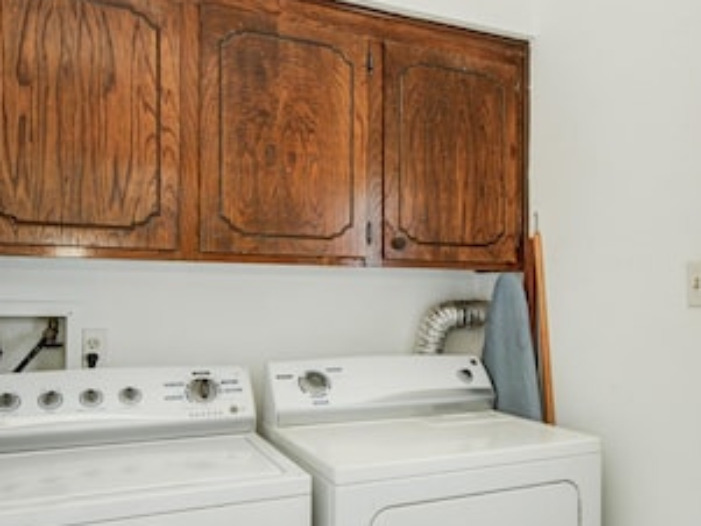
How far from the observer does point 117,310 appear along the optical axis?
200 centimetres

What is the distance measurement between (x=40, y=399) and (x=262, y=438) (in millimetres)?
576

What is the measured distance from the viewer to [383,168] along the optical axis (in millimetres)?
1997

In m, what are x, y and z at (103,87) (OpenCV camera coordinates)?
(-0.62, -0.44, 1.74)

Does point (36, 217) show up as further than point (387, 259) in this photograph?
No

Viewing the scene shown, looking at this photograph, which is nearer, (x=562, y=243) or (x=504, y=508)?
(x=504, y=508)

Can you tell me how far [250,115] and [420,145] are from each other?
536 mm

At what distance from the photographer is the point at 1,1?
1.68 m

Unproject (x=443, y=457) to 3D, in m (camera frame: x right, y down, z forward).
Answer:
(0.23, 0.46, 1.45)

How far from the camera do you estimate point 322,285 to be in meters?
2.22

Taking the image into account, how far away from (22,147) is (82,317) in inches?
20.9

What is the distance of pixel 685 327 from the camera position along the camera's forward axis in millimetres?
1501

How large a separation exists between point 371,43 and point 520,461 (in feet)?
4.34

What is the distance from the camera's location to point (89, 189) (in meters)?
1.72

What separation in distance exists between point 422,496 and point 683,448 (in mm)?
690

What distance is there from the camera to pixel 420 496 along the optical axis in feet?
4.61

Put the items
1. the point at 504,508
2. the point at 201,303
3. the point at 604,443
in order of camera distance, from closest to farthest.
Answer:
the point at 504,508 → the point at 604,443 → the point at 201,303

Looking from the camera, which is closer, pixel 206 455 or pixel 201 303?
pixel 206 455

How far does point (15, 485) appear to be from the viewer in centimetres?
139

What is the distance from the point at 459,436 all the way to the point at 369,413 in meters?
0.34

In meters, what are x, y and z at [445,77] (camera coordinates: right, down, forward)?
(0.33, -0.60, 2.08)

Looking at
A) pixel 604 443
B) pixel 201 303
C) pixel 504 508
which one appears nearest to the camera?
pixel 504 508

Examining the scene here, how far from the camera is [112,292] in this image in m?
2.00
